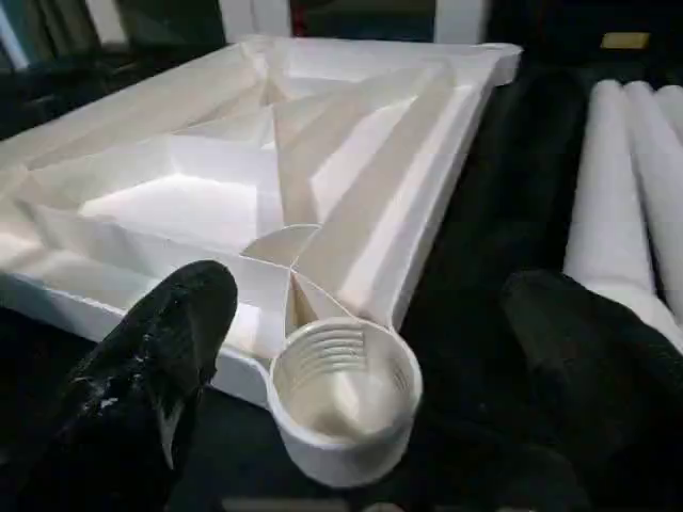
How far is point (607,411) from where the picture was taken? 0.057 m
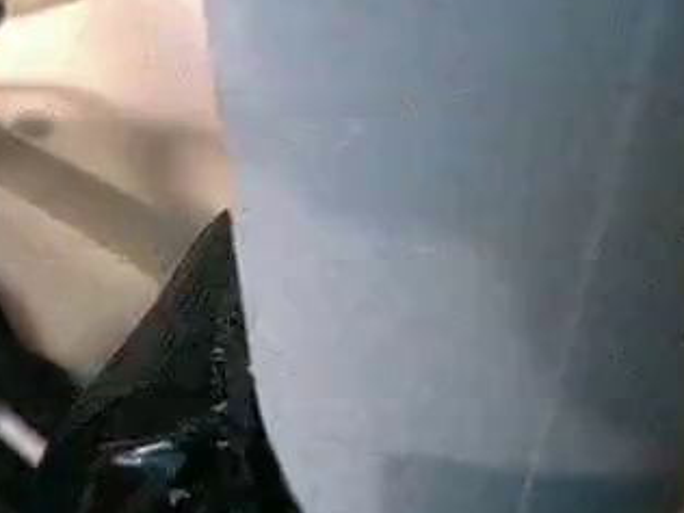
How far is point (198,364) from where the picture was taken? 0.079 m
